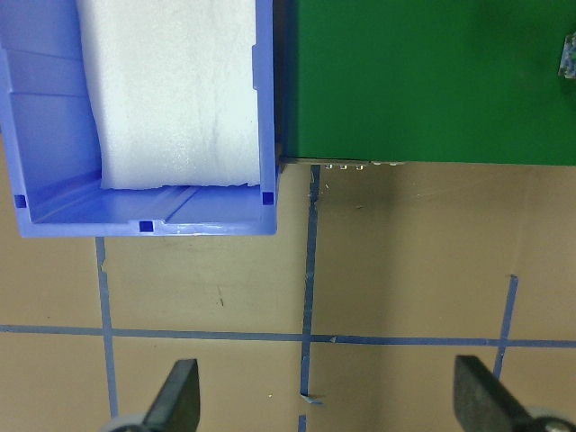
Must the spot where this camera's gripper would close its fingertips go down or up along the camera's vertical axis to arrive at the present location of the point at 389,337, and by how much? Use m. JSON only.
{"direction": "down", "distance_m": 0.087}

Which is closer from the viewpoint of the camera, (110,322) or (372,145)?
(372,145)

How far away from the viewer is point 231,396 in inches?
20.81

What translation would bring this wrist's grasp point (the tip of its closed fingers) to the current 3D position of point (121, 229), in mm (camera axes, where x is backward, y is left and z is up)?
(-161, 142, 48)

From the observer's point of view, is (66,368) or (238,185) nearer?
(238,185)

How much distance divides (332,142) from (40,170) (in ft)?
0.790

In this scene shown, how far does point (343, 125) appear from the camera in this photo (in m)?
0.366

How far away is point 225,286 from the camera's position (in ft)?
1.604

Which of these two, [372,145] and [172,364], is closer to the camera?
[372,145]

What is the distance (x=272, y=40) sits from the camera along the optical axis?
0.944 ft

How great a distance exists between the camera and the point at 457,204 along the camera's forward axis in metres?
0.463

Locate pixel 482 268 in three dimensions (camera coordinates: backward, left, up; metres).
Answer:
(-0.484, -0.223, -0.059)

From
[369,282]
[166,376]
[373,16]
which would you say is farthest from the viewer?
[166,376]

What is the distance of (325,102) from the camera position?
36.1 centimetres

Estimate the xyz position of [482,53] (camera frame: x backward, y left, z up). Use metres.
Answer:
(-0.352, -0.162, 0.139)

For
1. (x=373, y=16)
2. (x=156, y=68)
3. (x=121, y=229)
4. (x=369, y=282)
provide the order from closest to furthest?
(x=121, y=229), (x=373, y=16), (x=156, y=68), (x=369, y=282)

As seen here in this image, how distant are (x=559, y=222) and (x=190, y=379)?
476mm

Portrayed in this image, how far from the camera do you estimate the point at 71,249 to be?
1.560ft

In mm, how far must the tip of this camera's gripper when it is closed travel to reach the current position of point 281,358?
373

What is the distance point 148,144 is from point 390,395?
417mm

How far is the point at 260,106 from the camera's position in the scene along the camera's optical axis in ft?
0.993

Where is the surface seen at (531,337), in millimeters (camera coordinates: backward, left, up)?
(-508, -294, -147)

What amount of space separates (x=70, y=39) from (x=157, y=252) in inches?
9.06

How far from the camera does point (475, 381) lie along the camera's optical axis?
0.126 meters

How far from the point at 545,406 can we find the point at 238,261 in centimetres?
43.8

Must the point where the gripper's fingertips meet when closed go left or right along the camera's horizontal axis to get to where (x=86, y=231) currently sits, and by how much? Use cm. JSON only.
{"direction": "left", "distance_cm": 16.9}

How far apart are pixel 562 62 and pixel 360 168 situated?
0.657 ft
